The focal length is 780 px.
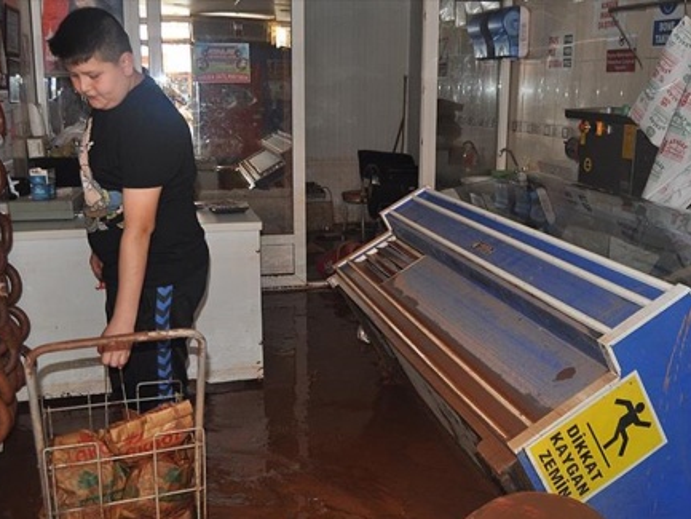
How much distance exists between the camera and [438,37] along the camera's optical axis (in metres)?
5.45

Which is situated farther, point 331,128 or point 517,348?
point 331,128

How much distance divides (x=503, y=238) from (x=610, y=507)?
3.16 feet

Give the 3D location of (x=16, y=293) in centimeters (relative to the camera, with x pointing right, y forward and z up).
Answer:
(-136, 334, -14)

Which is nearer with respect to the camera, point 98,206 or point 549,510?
point 549,510

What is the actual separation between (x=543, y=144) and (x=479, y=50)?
0.93 metres

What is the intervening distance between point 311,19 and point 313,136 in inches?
41.8

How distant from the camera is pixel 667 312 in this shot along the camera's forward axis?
1.73 metres

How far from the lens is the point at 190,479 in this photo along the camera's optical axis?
86.5 inches

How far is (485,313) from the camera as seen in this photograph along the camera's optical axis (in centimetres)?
235

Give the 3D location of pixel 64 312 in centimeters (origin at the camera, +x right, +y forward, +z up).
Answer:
(-123, 354, -23)

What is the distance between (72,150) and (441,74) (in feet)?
8.65

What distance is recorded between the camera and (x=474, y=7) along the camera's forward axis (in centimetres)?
580

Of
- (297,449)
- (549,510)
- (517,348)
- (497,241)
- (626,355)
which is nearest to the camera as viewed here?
(549,510)

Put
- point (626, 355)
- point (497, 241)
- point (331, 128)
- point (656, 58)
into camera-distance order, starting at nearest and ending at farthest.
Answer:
point (626, 355) < point (497, 241) < point (656, 58) < point (331, 128)

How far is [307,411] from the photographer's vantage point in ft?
11.7

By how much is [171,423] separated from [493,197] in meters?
1.73

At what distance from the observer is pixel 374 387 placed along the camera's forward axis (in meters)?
3.83

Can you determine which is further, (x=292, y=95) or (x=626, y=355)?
(x=292, y=95)

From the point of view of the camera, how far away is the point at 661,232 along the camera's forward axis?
248 cm

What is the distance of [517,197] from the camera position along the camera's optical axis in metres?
3.19

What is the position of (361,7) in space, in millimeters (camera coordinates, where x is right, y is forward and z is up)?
(152, 7307, 2352)

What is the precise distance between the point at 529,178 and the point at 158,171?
192cm
